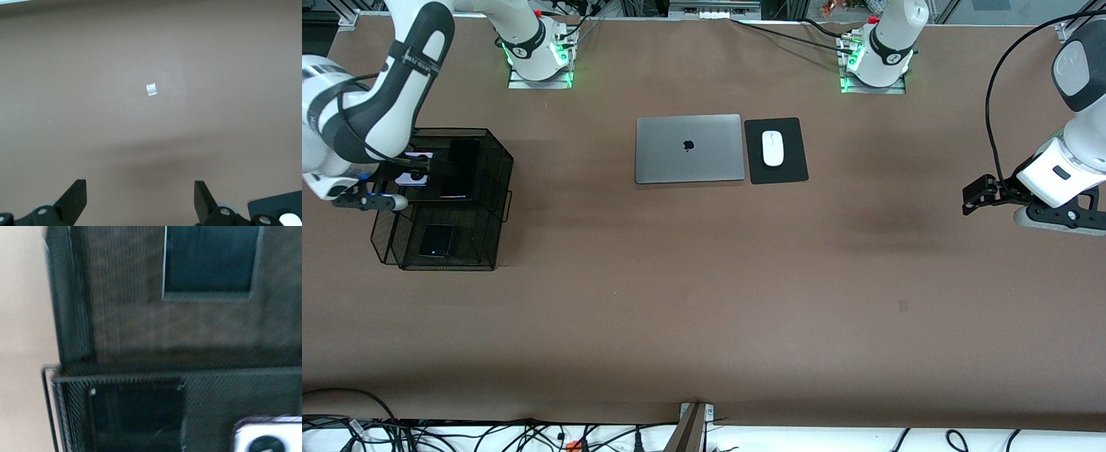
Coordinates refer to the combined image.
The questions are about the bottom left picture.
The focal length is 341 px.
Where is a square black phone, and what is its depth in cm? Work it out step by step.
Location: (214, 240)
Edge pixels: (165, 237), (259, 240)
Size in pixels = √((259 − 165)² + (240 − 237)²) = 94 px
Actual size ≈ 7.2 cm
Distance = focal length × actual size / size in pixels = 341 × 7.2 / 94 = 26.1 cm
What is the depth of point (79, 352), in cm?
31.5
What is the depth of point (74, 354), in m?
0.291
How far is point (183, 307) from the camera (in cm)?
35.8
